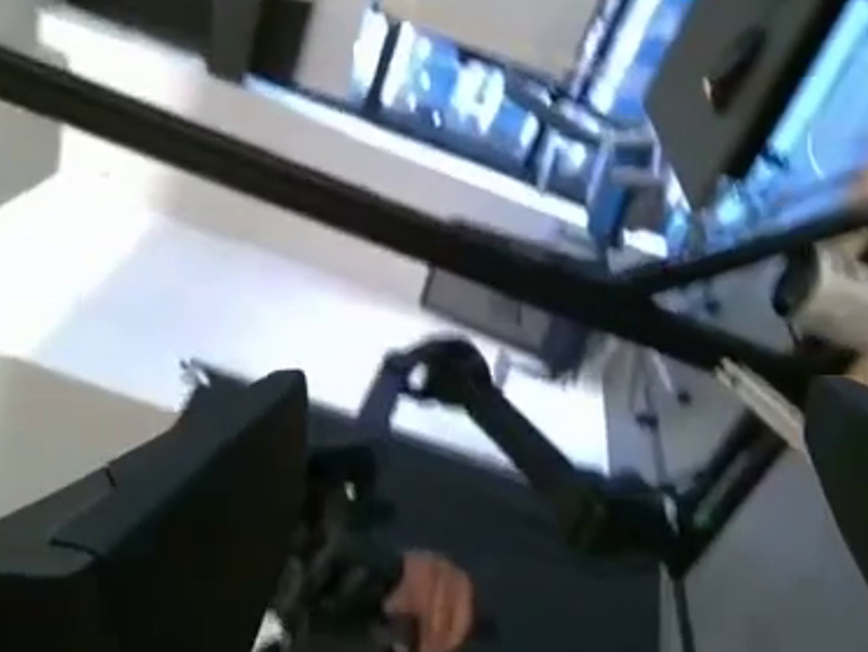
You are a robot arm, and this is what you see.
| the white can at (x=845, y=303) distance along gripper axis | 14.4 in |
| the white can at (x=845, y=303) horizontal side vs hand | right |
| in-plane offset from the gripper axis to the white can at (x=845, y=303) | right by 8.4 in / down by 5.5 in |
